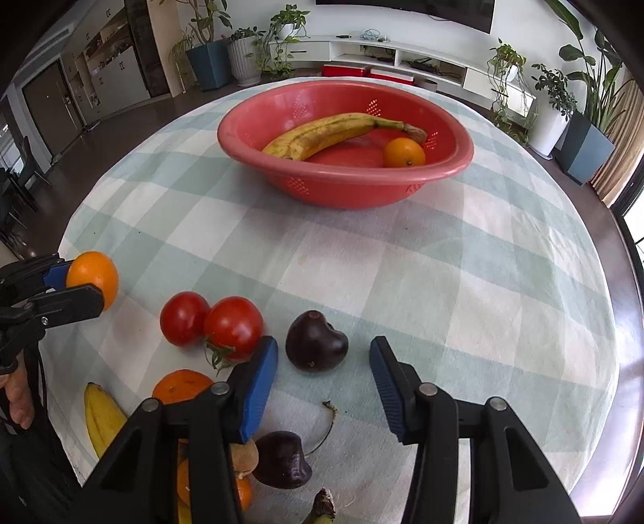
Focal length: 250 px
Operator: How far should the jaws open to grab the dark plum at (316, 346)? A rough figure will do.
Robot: 3 centimeters.
